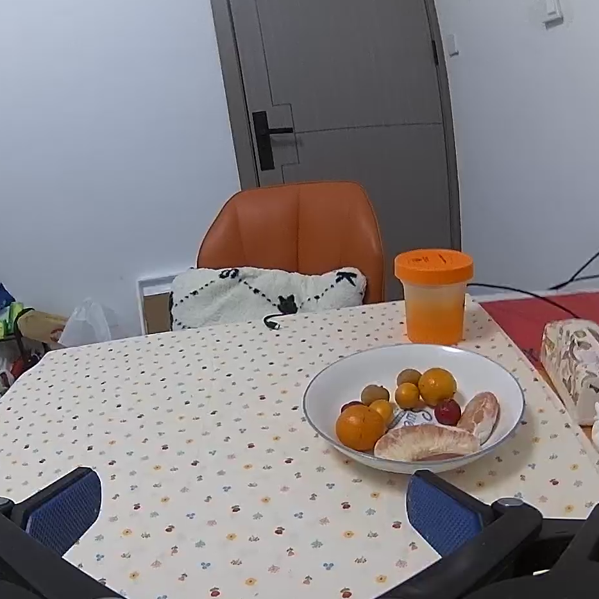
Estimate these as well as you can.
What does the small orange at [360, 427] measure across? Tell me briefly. The real width of the small orange at [360, 427] is roughly 3.9 cm.
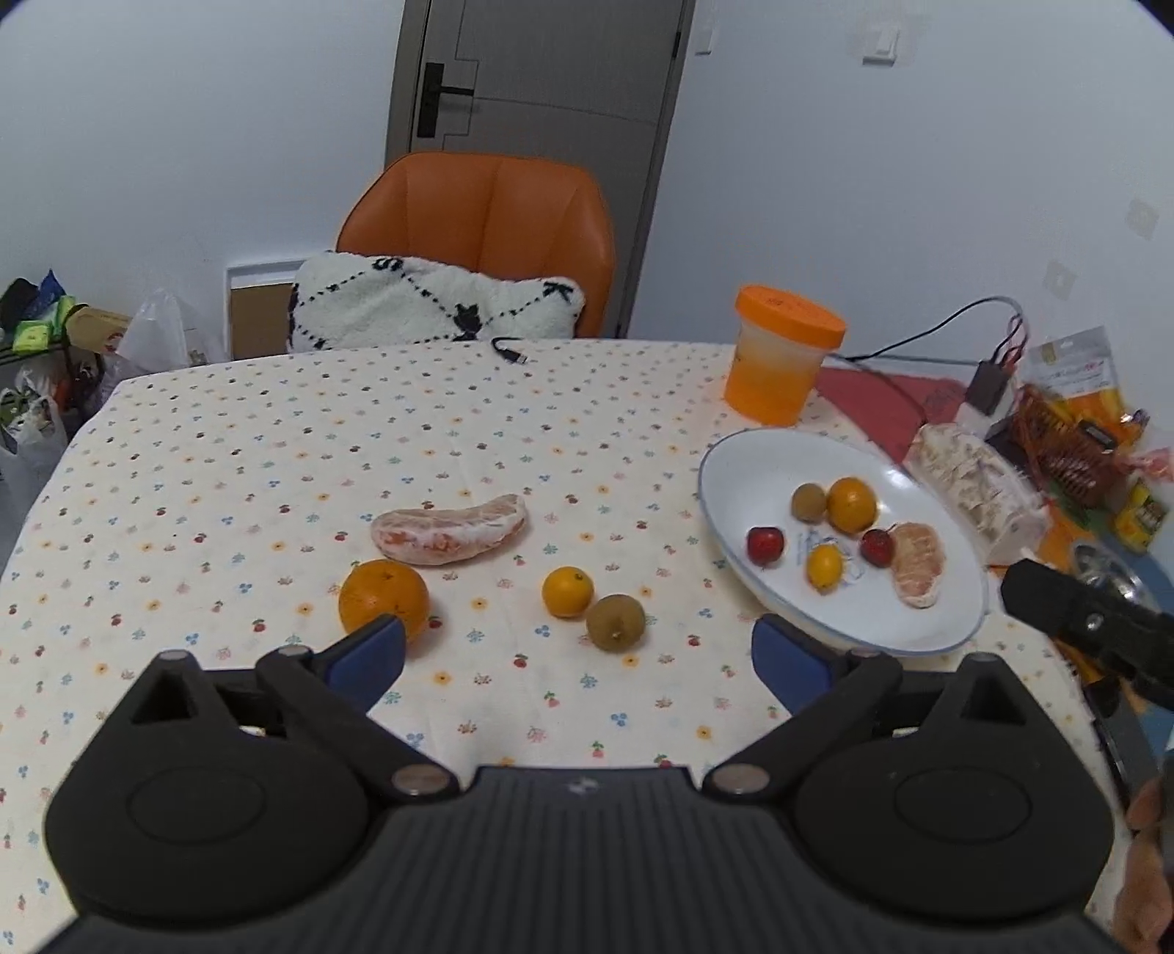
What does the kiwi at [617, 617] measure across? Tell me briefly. The real width of the kiwi at [617, 617] is roughly 2.8 cm.
